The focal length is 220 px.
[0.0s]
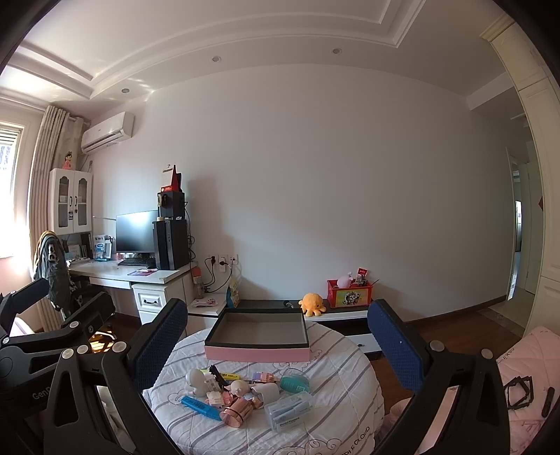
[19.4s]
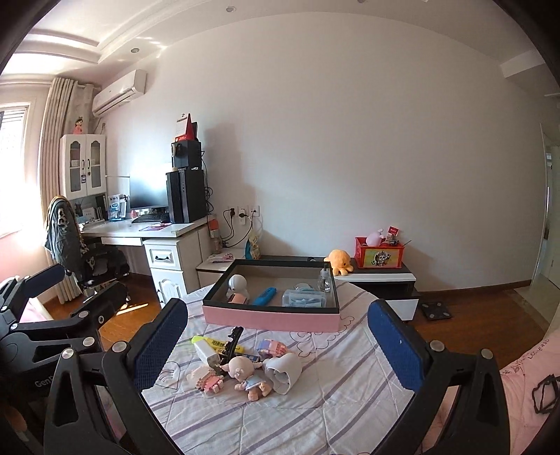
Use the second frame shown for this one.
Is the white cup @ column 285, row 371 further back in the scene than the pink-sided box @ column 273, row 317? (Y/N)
N.
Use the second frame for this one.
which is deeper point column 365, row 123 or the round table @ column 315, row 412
Point column 365, row 123.
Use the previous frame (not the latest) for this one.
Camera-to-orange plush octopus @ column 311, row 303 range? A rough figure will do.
146 centimeters.
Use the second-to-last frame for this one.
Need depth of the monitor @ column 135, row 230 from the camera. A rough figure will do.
165 centimeters.
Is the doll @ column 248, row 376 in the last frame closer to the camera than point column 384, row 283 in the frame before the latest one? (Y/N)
Y.
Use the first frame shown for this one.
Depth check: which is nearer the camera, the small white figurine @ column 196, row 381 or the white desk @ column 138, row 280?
The small white figurine.
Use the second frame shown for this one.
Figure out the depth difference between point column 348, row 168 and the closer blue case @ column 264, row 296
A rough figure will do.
93 centimeters.
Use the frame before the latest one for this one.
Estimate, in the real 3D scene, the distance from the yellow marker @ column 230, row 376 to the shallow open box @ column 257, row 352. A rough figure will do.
10 centimeters.
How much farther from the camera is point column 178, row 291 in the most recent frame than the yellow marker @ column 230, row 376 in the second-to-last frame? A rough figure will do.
89 centimeters.
